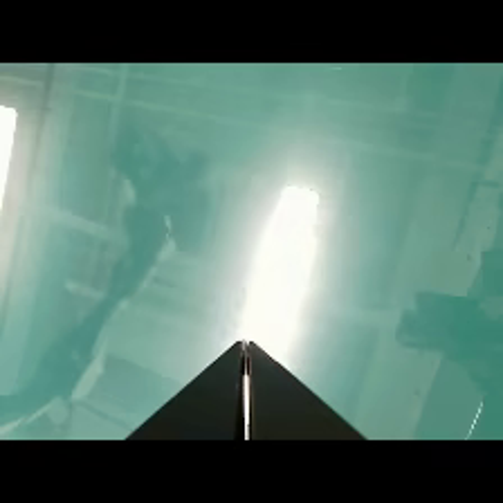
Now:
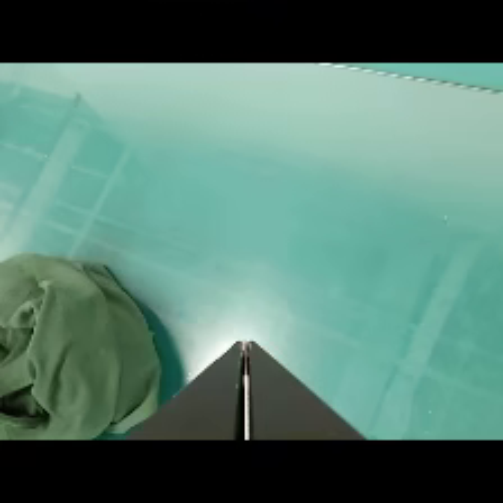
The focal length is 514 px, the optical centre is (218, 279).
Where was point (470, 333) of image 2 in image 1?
out of view
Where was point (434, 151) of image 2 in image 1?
out of view
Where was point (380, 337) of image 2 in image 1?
[412, 127]
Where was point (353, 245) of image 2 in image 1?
out of view
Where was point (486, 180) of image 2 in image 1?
out of view
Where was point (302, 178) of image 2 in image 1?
out of view
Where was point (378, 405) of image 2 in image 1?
[417, 229]
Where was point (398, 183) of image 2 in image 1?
out of view
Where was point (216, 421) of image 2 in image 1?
on the gripper
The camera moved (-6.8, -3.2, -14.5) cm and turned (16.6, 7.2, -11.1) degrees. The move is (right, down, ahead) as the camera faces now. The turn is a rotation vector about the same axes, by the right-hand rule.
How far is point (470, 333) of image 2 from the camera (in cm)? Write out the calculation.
In image 1: out of view, so can't triangulate
Depth by eye: about 46.1 cm
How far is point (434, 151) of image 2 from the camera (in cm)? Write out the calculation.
In image 1: out of view, so can't triangulate
Depth by eye: about 49.6 cm
